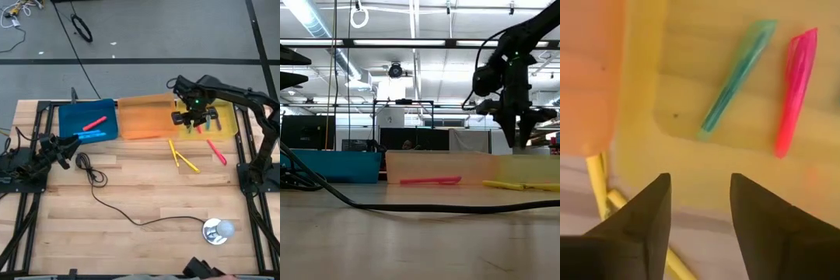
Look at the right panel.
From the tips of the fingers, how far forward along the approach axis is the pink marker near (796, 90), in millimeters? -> 71 millimeters
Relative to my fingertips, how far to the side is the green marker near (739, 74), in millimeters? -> right 31 millimeters
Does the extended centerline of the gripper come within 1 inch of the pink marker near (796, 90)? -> no
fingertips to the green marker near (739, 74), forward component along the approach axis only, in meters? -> 0.082 meters
